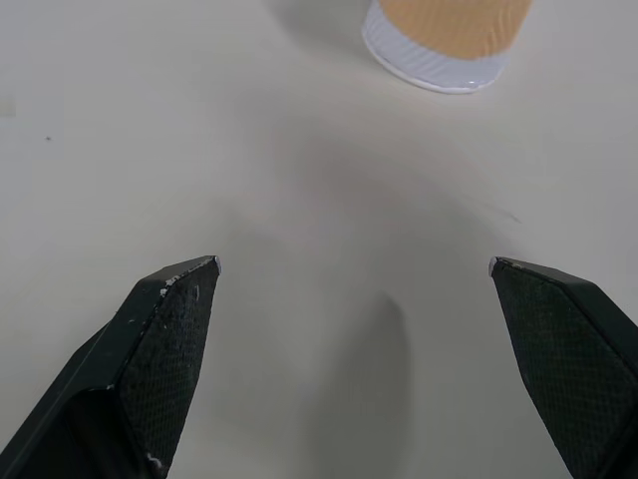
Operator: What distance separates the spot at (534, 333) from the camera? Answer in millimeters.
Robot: Approximately 81 millimeters
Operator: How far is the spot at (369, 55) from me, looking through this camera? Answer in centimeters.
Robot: Approximately 18.6 centimeters
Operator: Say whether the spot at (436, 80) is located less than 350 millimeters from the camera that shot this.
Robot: Yes
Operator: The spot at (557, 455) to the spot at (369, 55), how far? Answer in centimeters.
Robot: Approximately 17.1 centimeters
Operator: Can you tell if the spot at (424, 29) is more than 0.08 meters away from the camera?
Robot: Yes
